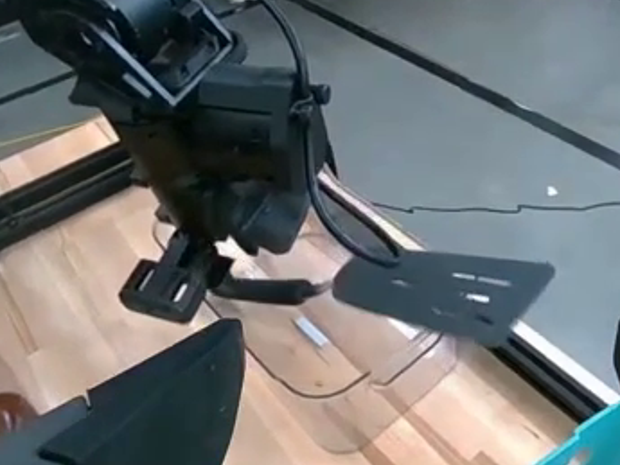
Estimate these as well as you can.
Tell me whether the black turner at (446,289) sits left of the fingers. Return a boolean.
false
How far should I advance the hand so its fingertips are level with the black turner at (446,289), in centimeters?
Approximately 28.1 centimeters.
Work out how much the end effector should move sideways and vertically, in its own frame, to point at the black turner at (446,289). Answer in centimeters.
3.3 centimeters to the right and 12.5 centimeters down.
